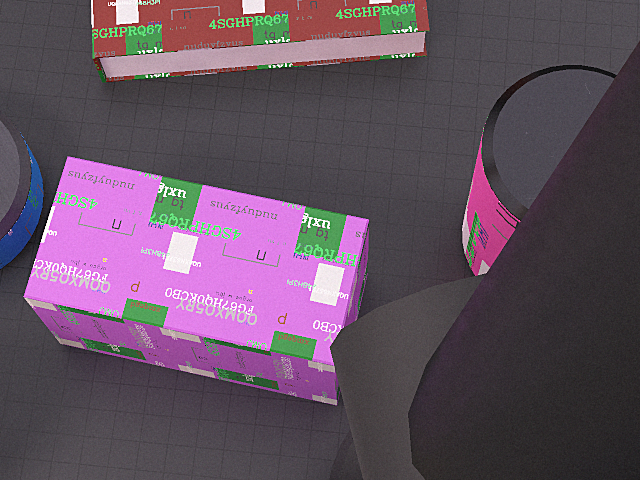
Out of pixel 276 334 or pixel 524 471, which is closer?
pixel 524 471

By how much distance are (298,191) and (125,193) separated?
10.6 centimetres

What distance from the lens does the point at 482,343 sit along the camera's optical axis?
0.33 m

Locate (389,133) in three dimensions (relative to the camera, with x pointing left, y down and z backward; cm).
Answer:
(-3.3, -5.1, -65.7)

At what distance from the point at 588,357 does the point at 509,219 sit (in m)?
0.27

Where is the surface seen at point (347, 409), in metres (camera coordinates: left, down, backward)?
(-0.009, 0.056, -0.454)

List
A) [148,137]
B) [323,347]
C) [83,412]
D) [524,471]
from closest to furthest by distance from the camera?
1. [524,471]
2. [323,347]
3. [83,412]
4. [148,137]

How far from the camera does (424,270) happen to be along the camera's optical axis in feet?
2.08

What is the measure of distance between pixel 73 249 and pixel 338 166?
147mm

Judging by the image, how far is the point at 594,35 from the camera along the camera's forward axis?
0.67 meters

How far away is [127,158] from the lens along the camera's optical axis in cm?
65.6

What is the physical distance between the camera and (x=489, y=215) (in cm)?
55.5

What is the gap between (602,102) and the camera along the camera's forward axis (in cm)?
25.0

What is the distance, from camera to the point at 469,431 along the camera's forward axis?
1.163 feet

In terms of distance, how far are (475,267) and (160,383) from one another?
0.15 meters

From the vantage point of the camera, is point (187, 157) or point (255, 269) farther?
point (187, 157)

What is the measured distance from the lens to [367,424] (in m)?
0.43
